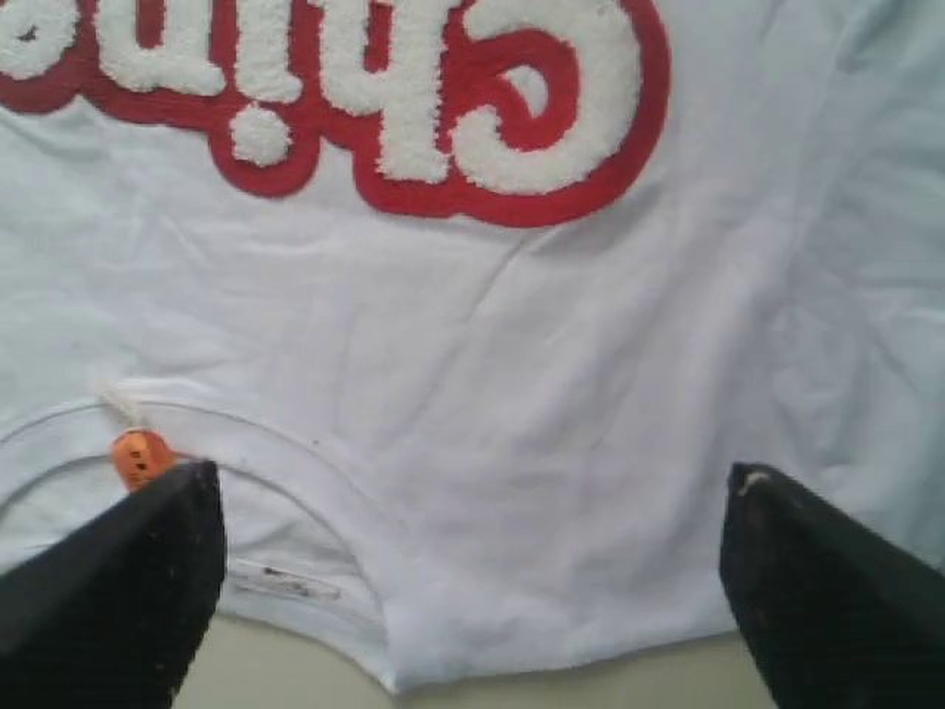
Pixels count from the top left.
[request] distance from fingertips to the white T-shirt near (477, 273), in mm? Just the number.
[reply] 134
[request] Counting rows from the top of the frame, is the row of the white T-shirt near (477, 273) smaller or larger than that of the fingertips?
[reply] smaller
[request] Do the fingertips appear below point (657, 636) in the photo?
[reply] no
